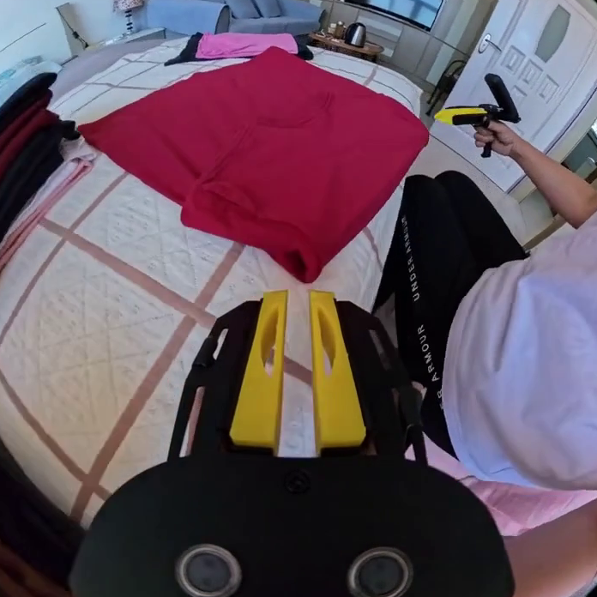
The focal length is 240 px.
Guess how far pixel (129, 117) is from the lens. 29.1 cm
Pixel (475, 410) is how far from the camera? 22.7 cm
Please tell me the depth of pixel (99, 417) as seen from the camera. 14.8 cm
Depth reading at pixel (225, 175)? 25.7 cm
